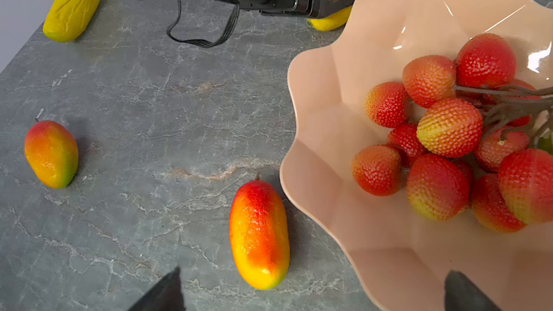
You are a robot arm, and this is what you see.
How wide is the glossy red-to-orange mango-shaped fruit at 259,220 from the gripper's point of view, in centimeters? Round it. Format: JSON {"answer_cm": 5}
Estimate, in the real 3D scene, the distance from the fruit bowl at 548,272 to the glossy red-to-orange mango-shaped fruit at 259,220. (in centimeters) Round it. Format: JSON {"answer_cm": 19}
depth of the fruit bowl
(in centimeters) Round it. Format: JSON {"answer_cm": 17}
